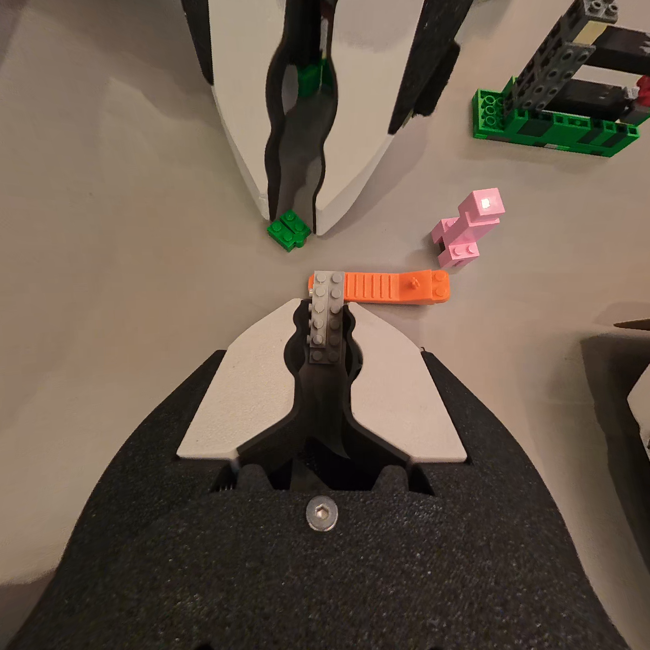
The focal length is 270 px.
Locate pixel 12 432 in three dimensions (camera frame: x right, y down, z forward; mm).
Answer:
(-143, 49, 125)

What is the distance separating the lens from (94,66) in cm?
16.5

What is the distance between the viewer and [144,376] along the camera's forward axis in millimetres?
134

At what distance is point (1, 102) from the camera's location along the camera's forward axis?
0.510 ft

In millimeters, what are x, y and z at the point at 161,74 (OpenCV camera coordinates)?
(-101, -154, 168)

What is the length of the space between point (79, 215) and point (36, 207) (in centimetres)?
2.2

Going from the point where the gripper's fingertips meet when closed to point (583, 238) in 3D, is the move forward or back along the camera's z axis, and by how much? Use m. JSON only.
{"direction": "forward", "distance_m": 0.026}

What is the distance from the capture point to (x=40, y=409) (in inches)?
5.02

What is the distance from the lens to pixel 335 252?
0.155 metres

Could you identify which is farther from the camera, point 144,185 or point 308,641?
point 144,185

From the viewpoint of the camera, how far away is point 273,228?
0.481 ft

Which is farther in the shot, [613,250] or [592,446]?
[613,250]

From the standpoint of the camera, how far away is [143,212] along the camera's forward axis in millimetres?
150

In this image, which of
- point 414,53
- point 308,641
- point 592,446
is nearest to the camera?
point 308,641

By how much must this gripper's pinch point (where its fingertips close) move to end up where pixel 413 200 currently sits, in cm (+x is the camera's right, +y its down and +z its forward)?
(5.3, -6.6, 2.2)

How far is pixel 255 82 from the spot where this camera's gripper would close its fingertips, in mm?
94

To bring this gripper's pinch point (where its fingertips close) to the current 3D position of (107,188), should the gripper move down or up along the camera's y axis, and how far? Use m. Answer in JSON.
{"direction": "up", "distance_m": 0.066}

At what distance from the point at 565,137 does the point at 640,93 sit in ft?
0.119

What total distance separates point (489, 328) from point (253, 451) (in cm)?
14.4

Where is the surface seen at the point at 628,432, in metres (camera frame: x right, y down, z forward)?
(0.165, 0.058, 0.148)

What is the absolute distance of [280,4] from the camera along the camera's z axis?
86 mm

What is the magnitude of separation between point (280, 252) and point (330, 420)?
0.309ft

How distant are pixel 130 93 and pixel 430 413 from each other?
236 millimetres

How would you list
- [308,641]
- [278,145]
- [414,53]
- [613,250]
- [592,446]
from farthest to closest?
[613,250] → [592,446] → [278,145] → [414,53] → [308,641]

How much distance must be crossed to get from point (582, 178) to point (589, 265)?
61 millimetres

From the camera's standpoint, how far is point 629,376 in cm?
15.4

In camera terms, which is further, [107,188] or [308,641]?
[107,188]
